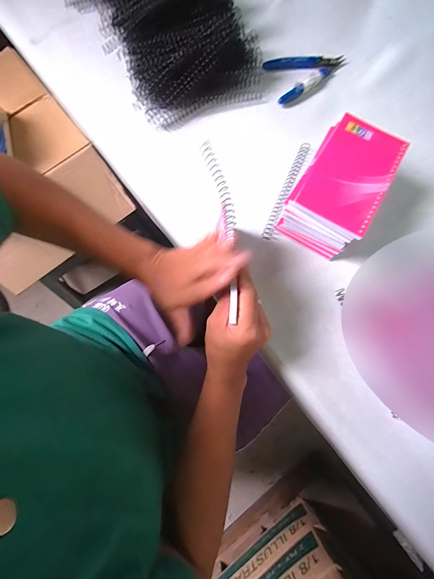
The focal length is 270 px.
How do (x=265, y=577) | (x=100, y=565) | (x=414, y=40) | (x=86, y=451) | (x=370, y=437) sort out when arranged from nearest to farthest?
(x=100, y=565)
(x=86, y=451)
(x=370, y=437)
(x=414, y=40)
(x=265, y=577)

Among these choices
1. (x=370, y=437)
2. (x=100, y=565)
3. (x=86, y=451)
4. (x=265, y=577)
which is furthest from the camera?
(x=265, y=577)

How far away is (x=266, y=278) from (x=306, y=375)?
0.125 meters

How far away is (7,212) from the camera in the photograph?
25.4 cm

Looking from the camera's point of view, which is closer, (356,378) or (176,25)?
(356,378)

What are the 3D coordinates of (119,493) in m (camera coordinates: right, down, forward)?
(-0.077, 0.162, 0.219)

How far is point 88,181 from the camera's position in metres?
0.534

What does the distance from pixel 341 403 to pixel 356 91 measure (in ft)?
1.432

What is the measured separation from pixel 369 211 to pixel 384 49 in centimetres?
32.8

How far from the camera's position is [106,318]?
0.448 meters

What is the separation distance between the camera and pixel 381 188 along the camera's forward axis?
0.971 feet

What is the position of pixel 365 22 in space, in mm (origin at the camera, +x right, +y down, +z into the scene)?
(234, -421, 434)

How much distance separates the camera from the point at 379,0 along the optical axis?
440 mm

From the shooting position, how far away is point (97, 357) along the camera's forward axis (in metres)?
0.297

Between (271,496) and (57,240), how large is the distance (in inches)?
42.11

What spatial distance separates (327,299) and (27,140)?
0.618 metres

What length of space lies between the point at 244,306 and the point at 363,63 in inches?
17.13

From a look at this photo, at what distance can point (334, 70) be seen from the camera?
1.337 ft

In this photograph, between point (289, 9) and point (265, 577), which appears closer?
point (289, 9)

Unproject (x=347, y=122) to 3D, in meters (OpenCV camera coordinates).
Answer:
(0.149, -0.190, 0.312)

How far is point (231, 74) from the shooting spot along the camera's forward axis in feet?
1.235

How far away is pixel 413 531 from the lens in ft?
1.009

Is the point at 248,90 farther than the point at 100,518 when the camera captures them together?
Yes
